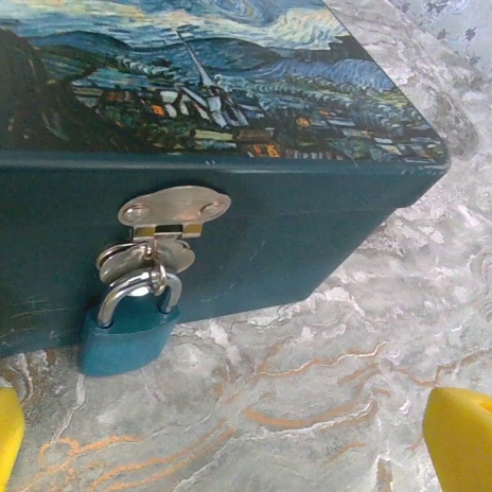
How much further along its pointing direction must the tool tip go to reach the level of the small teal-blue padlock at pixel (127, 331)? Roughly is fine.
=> 2 cm
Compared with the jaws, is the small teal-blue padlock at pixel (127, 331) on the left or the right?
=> Left
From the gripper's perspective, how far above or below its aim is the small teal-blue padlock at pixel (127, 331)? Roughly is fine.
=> 1 cm up
